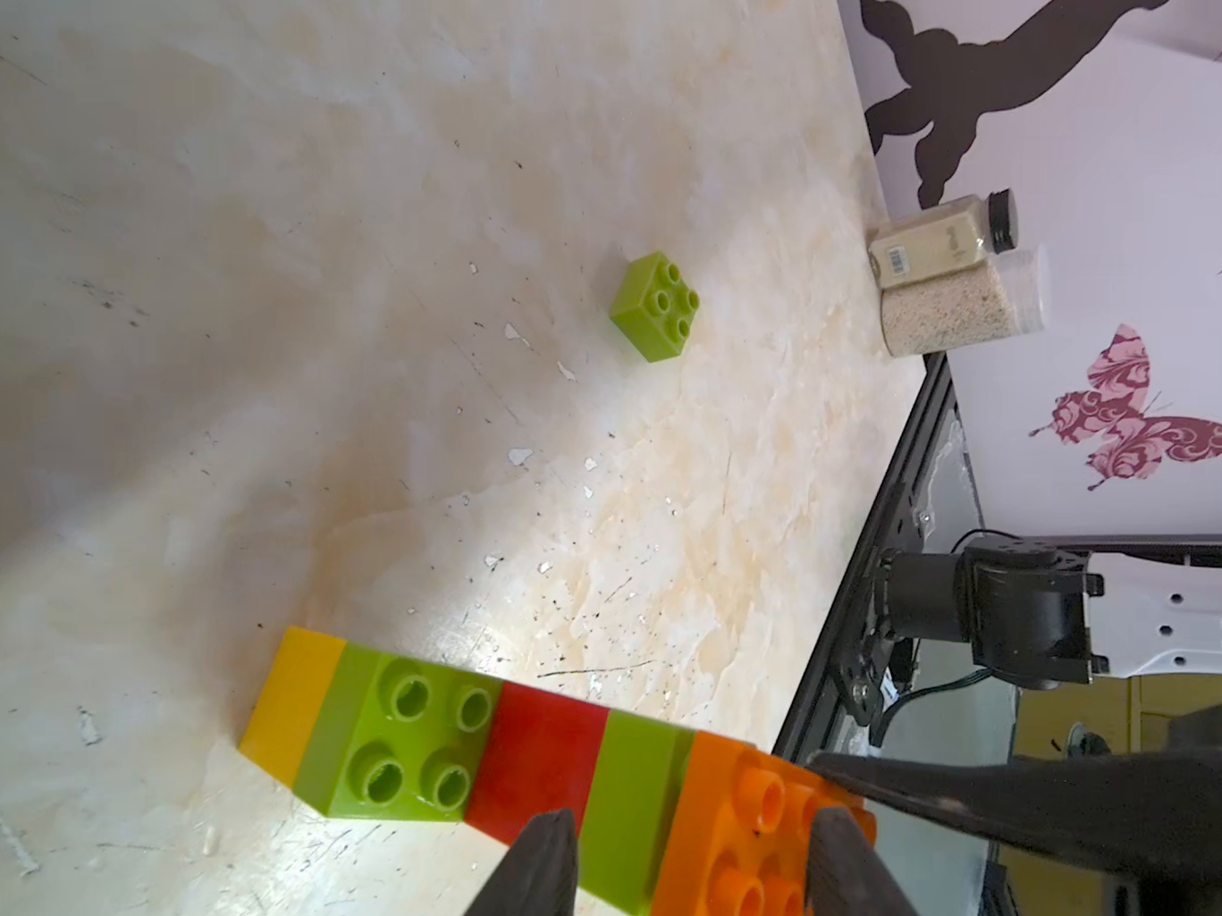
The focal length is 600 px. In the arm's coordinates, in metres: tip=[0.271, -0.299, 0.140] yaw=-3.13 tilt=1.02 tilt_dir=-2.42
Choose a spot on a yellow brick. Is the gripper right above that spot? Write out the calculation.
Yellow brick: at (309, 653)
Where the gripper would land: (453, 766)
Offset right in the image ≈ -0.017 m
Offset up in the image ≈ 0.022 m
Image right, in the arm's axes = (cos(yaw), sin(yaw)) = (cos(-3.13), sin(-3.13)) = (-1.000, -0.012)
Image up, in the arm's axes = (-sin(yaw), cos(yaw)) = (0.012, -1.000)
Move = offset right × image right + offset up × image up = -0.017 × (-1.000, -0.012) + 0.022 × (0.012, -1.000) = (0.017, -0.022) m
Goal = tip + move = (0.271, -0.299) + (0.017, -0.022) = (0.288, -0.321) m
Distance to move = √(0.017² + (-0.022)²) = 0.028 m
Lined up (within 0.02 m)? 0.028 ≥ 0.02, so no
